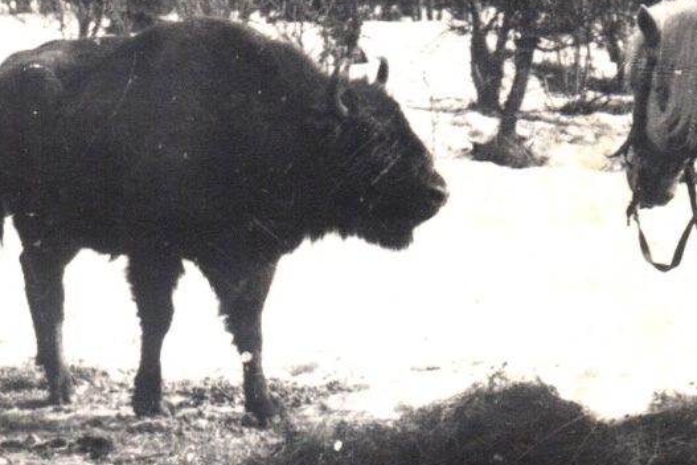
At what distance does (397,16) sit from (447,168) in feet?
6.18

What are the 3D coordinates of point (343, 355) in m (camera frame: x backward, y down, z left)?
(-5.56, 0.58, 0.03)

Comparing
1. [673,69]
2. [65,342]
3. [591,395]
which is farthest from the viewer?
[65,342]

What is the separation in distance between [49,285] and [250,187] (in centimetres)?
134

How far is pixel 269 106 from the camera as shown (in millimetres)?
5239

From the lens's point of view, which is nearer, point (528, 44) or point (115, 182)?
point (115, 182)

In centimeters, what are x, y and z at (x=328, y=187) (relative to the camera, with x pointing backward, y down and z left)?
(-532, -21, 9)

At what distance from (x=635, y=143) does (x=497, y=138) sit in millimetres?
2413

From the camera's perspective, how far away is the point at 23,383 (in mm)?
5674

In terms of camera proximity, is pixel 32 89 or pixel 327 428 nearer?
pixel 327 428

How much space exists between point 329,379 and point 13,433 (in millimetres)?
1447

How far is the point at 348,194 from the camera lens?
534 centimetres

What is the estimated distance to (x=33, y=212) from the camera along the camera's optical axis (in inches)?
231

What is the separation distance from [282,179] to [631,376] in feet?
5.84

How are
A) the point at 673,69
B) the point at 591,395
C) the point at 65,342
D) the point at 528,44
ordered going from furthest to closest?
the point at 528,44 → the point at 65,342 → the point at 591,395 → the point at 673,69

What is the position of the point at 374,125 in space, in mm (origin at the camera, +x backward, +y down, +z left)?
(-5238, -485, -120)

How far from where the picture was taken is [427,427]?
460 cm

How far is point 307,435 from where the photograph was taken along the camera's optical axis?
4707 mm

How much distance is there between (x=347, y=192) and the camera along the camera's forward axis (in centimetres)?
534

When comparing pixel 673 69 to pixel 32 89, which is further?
pixel 32 89

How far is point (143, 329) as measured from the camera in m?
5.43

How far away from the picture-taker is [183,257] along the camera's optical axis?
545 centimetres

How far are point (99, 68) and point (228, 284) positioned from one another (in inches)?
47.7
